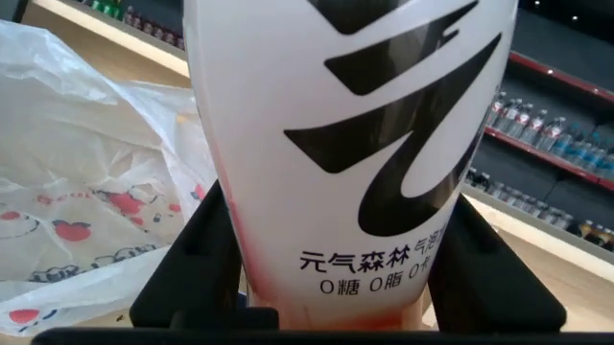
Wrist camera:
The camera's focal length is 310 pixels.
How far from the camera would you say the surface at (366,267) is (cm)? about 7.0 cm
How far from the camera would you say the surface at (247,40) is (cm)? about 4.7 cm
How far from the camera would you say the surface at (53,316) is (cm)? about 20.8 cm
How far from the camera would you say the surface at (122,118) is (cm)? about 36.8 cm
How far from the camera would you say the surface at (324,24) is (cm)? about 4.5 cm
